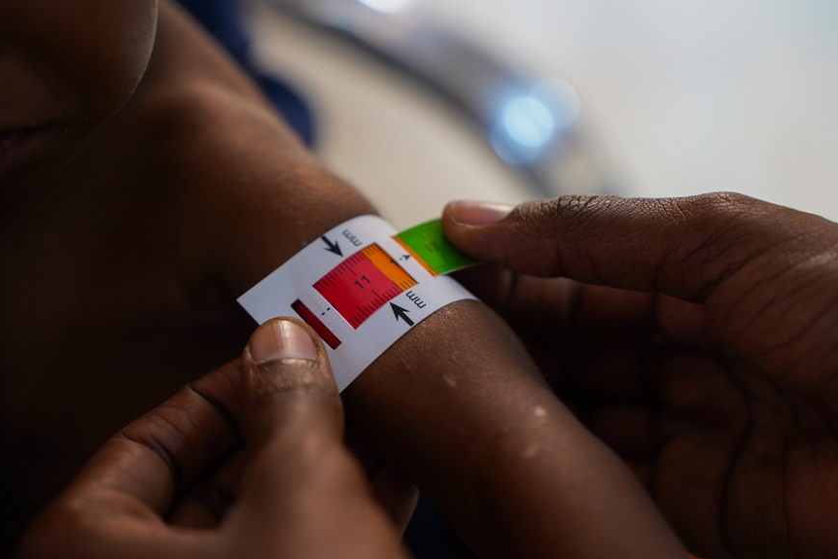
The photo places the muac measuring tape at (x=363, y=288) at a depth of 25.5 cm.
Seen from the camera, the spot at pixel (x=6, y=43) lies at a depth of 23.4 cm.
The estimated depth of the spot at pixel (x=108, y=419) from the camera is 29.4 cm.
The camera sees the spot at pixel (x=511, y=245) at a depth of 27.3 cm.
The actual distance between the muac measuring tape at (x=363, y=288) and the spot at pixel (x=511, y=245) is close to 4.0 cm.
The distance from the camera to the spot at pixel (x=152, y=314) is 28.6 cm.
